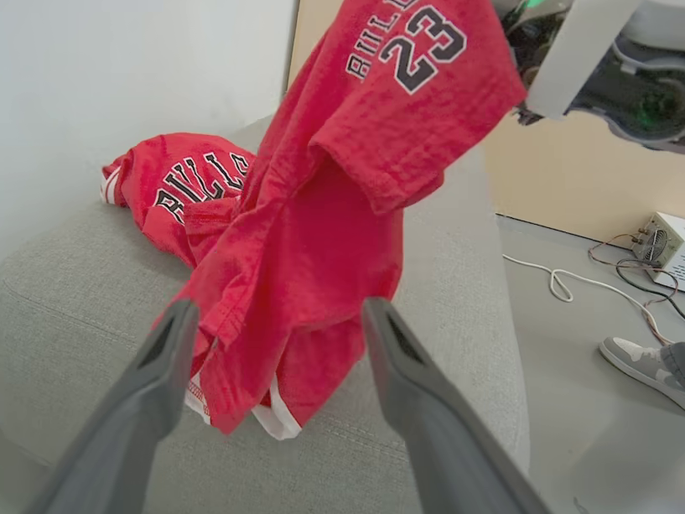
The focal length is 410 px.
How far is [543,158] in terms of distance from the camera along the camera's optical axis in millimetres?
1679

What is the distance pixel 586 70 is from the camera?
20.1 centimetres

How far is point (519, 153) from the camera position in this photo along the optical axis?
5.542ft

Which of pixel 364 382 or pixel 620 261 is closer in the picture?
pixel 364 382

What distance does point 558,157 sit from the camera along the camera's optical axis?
5.455 ft

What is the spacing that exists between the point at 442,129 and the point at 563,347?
41.30 inches

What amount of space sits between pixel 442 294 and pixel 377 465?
196 millimetres

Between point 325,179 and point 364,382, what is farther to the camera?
point 364,382

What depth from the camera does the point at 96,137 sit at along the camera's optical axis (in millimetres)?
731

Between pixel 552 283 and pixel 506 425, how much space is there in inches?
44.03

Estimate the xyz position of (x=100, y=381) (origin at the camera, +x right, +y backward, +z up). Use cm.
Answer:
(-21.3, -32.7, -11.0)

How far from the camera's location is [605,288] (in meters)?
1.417

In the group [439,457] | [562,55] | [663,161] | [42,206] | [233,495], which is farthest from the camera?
[663,161]

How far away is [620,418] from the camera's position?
35.61 inches

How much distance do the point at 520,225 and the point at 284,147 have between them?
1.698m

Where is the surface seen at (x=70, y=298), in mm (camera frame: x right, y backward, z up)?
(-253, -344, -38)

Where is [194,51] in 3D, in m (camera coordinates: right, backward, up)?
(-0.362, -0.983, 0.511)

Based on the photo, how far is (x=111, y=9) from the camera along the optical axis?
0.682 m

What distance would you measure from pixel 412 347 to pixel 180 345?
0.052 metres

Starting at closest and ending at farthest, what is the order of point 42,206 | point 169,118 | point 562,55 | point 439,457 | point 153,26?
1. point 439,457
2. point 562,55
3. point 42,206
4. point 153,26
5. point 169,118

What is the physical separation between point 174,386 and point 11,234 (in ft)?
2.387

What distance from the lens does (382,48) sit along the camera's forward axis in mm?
218

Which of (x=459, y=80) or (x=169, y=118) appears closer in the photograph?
(x=459, y=80)
